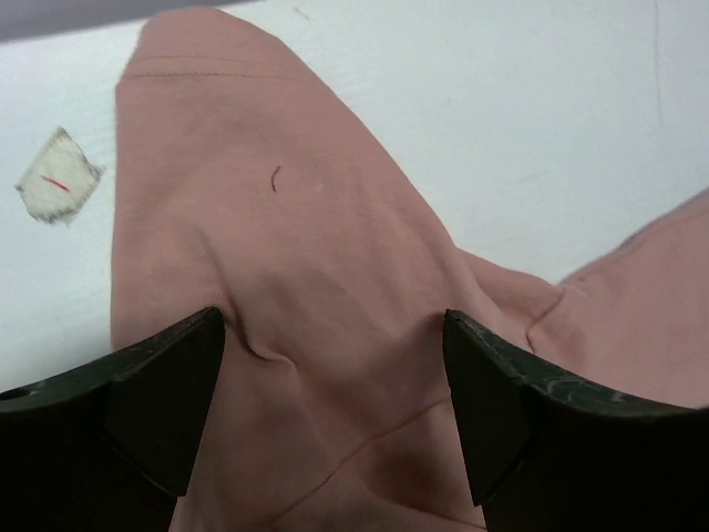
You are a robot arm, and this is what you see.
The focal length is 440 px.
Q1. In the picture, would the small white scrap at 55,187 be moved right or left to get to the pink cloth at 334,272?
A1. right

Q2. Which way does the pink cloth at 334,272 have to go in the picture to reach the small white scrap at 55,187? Up or down?
A2. up

Q3. do the fingertips undershoot the small white scrap at 55,187 when the gripper goes 6cm forward? (yes/no)
A3. no

